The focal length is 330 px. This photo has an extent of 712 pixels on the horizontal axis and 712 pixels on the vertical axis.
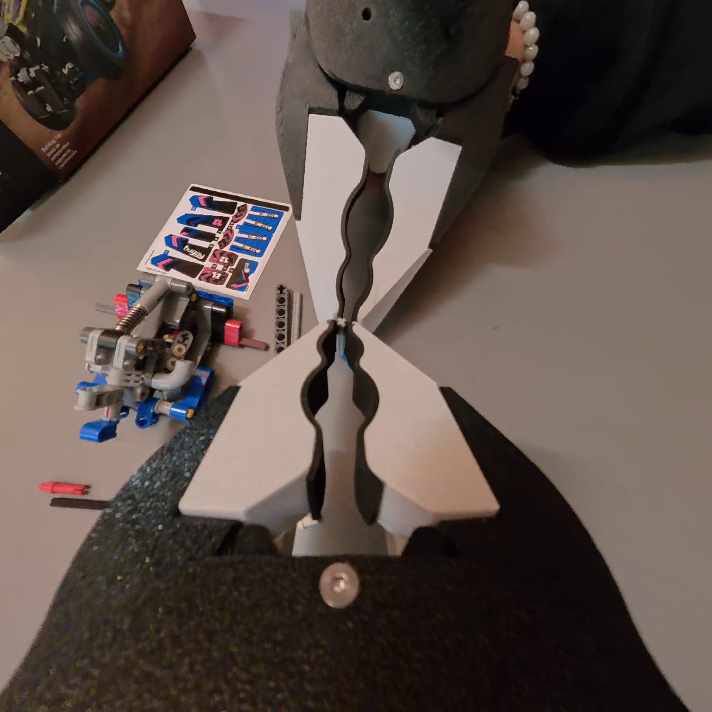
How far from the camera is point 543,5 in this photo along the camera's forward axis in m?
0.181

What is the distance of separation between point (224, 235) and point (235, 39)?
23.1 centimetres

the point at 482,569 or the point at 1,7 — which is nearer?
the point at 482,569

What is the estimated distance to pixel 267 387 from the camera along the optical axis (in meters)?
0.096

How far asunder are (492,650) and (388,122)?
177 mm

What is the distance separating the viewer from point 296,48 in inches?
4.95

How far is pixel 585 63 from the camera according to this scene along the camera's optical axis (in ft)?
0.645

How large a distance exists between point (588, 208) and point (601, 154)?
48 millimetres

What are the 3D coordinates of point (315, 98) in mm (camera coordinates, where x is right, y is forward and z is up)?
(-17, 131, 102)

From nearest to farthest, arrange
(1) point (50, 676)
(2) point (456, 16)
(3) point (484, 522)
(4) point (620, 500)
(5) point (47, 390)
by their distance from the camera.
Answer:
(1) point (50, 676), (3) point (484, 522), (2) point (456, 16), (4) point (620, 500), (5) point (47, 390)

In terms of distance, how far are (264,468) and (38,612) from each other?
17.5cm

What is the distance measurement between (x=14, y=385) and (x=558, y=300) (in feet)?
1.070

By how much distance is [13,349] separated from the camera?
0.641 ft

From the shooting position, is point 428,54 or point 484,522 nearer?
point 484,522

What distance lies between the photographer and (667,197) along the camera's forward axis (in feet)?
0.719

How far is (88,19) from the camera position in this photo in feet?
0.736

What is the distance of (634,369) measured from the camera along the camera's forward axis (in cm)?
17.9

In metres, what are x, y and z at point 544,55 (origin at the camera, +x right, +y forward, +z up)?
(0.106, 0.195, 0.171)

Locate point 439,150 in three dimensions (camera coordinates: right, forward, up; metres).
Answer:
(0.033, 0.136, 0.083)

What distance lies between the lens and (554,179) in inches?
9.00

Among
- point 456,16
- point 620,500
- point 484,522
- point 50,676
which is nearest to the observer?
point 50,676

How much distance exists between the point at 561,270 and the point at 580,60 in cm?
11.8

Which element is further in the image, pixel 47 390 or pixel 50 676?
pixel 47 390
